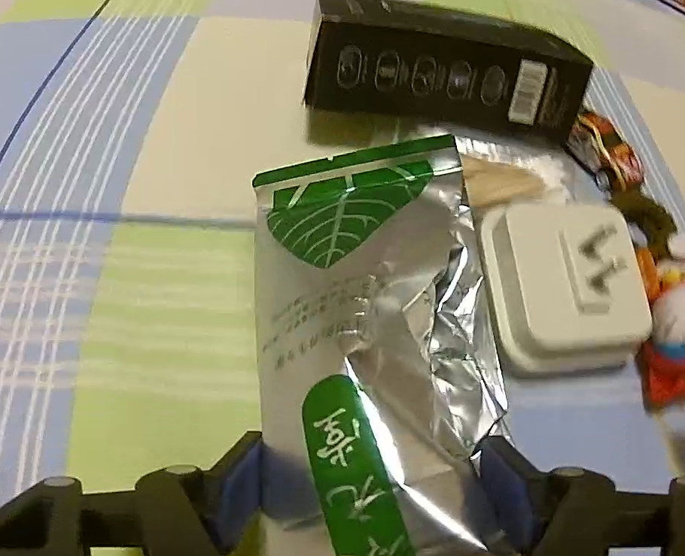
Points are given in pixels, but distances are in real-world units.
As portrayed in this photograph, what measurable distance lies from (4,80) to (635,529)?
13.61 inches

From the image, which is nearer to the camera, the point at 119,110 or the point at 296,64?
the point at 119,110

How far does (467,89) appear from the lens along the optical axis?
0.23 m

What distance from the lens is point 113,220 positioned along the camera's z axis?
0.22m

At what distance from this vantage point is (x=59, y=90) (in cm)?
26.4

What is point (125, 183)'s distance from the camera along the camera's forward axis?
0.23 m

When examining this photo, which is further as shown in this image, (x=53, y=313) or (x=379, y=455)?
(x=53, y=313)

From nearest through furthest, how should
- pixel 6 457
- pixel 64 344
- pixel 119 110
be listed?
pixel 6 457
pixel 64 344
pixel 119 110

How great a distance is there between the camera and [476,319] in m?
0.14

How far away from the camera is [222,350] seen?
0.19 metres

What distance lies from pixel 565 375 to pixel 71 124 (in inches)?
9.92

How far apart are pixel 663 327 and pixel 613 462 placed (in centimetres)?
5.4

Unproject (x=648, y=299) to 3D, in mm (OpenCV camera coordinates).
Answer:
(122, 7, 201)

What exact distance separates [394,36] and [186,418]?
17.0 cm

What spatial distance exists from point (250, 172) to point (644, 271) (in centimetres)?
17.5

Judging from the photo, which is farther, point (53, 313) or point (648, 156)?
point (648, 156)

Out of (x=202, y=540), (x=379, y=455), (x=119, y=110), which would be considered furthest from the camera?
(x=119, y=110)

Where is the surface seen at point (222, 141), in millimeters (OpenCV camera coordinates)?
(-56, -64, 253)

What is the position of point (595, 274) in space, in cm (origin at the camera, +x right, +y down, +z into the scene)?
(8.9, -0.2, 18.6)

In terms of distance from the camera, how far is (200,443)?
0.550 feet

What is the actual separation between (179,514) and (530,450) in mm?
135

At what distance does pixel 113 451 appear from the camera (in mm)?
161

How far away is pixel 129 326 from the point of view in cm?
18.9
